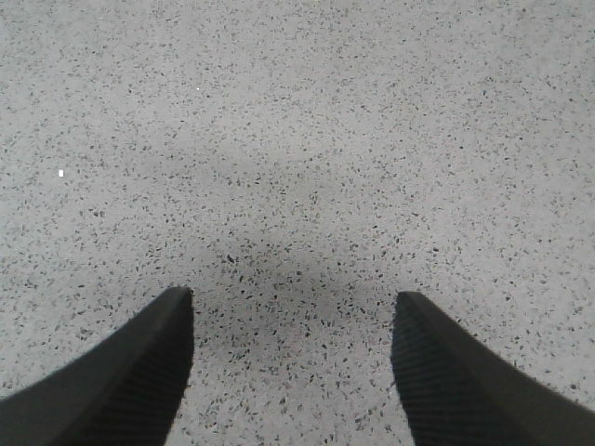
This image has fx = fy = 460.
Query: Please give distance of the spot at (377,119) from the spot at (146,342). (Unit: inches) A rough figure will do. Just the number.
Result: 10
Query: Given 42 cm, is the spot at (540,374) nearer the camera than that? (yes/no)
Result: yes
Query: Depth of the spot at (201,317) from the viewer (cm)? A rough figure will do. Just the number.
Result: 25
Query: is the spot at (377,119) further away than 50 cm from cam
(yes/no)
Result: no
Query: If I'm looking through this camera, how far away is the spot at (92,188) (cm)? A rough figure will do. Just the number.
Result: 28
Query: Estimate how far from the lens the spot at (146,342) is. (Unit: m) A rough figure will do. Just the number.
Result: 0.09
